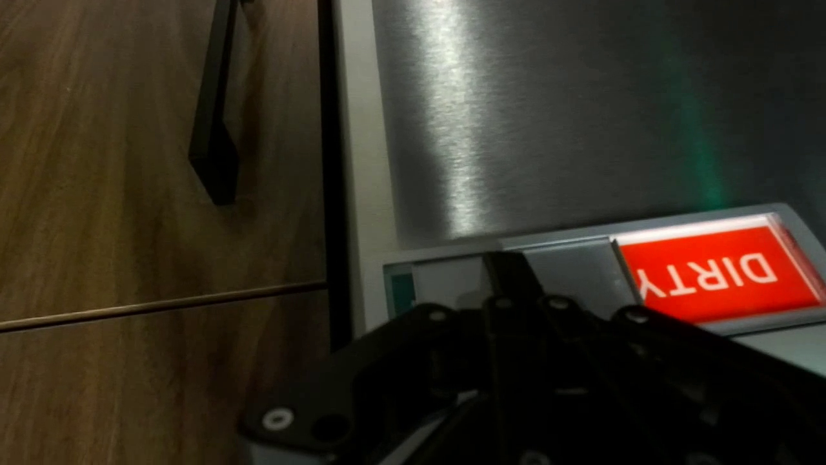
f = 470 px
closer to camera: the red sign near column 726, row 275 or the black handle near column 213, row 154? the red sign
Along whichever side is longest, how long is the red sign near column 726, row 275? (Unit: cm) ~6.4 cm
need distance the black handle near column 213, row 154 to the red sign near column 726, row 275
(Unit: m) ~0.223 m
